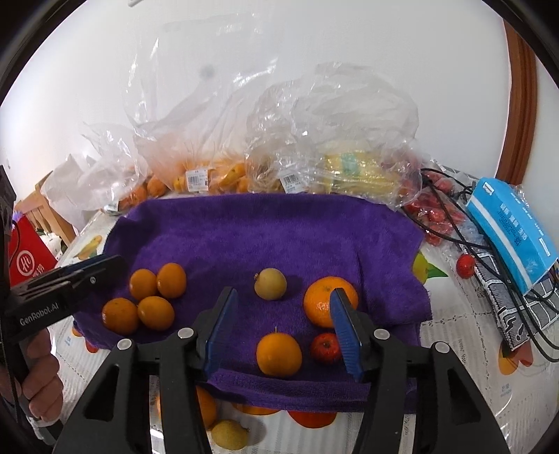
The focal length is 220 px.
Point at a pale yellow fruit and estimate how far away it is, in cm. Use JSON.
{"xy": [270, 284], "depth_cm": 17.5}
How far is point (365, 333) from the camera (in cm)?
7.6
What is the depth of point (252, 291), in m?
0.20
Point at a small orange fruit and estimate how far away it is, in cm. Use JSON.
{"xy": [278, 354], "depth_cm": 12.7}
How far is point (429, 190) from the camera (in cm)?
23.6
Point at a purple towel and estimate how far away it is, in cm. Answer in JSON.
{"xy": [273, 231], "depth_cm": 25.5}
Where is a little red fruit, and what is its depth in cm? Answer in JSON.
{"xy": [326, 346], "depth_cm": 13.4}
